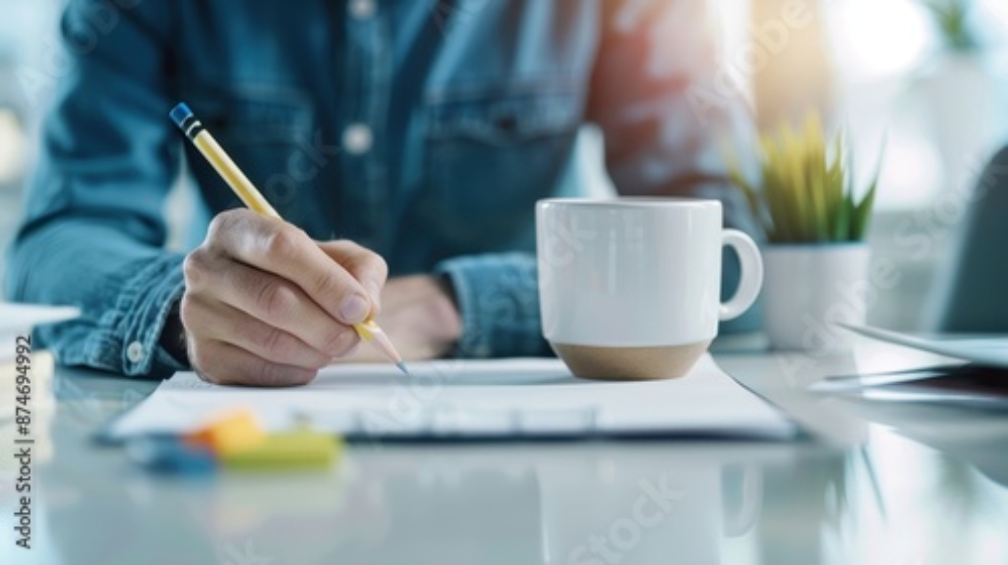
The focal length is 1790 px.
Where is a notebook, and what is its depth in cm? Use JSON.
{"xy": [474, 404], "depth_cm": 78.7}
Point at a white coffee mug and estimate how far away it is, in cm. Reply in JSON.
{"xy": [636, 283], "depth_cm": 86.2}
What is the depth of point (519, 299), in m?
1.052
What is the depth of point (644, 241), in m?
0.862
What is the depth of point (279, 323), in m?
0.840
